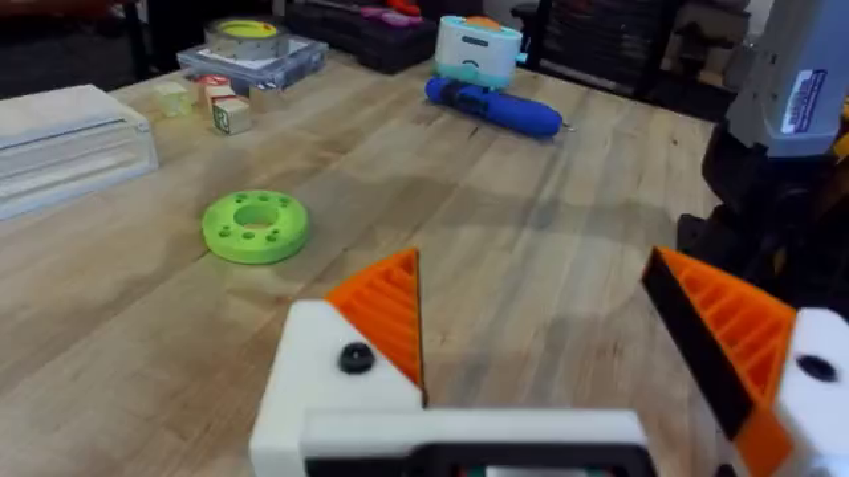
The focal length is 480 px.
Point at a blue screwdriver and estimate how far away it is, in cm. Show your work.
Pixel: (525, 117)
Opposite edges: (426, 90), (559, 125)
Apparent span = sqrt((559 - 426)**2 + (125 - 90)**2) = 138 px
Actual span ~ 20.1 cm
Distance = focal length * actual span / apparent span = 480 * 20.1 / 138 = 69.9 cm
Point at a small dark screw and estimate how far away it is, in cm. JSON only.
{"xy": [358, 355], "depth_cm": 13.5}
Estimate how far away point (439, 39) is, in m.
0.782
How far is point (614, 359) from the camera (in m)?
0.378
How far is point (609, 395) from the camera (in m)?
0.350
